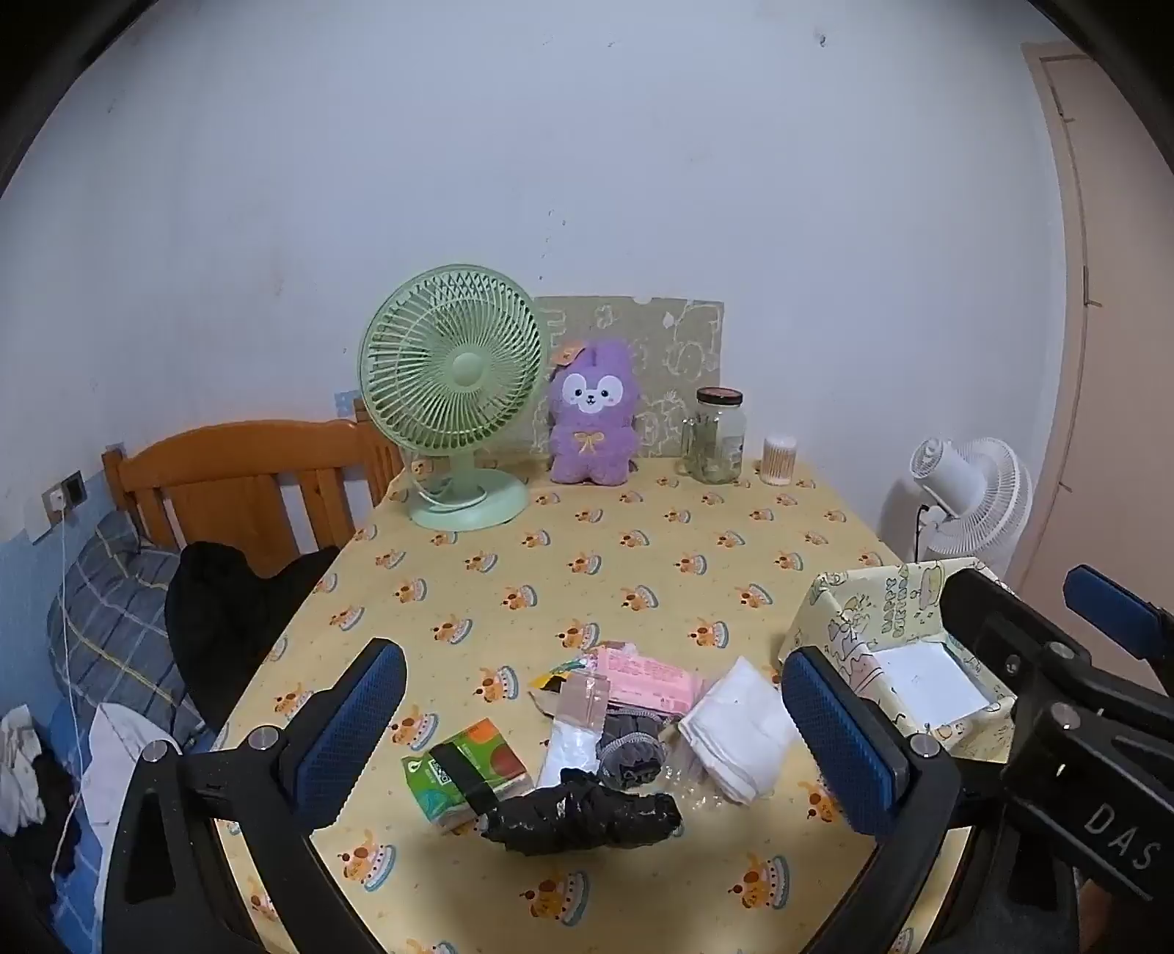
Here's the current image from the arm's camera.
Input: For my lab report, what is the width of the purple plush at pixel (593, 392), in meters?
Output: 0.12 meters
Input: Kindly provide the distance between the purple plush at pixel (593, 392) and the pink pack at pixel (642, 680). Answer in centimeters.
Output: 46 centimeters
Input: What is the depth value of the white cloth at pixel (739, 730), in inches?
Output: 9 inches
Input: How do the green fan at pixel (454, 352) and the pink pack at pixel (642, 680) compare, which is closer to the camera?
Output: The pink pack
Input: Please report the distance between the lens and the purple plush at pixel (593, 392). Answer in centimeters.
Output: 65 centimeters
